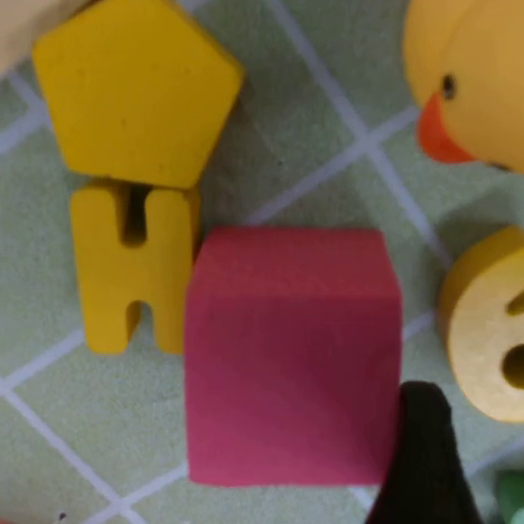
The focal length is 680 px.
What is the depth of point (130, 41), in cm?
11.1
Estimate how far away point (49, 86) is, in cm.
11.4
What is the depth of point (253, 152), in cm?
13.0
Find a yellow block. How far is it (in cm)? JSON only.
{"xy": [522, 355], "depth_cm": 14.2}
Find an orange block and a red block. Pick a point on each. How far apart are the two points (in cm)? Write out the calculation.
Orange block: at (129, 265), depth: about 12.4 cm
Red block: at (293, 311), depth: about 10.0 cm
Difference in the image plane: about 3.2 cm
Depth difference = 12.4 - 10.0 = 2.4 cm
Distance = sqrt(difference in the image plane^2 + depth difference^2) = sqrt(3.2^2 + 2.4^2) = 4.0 cm
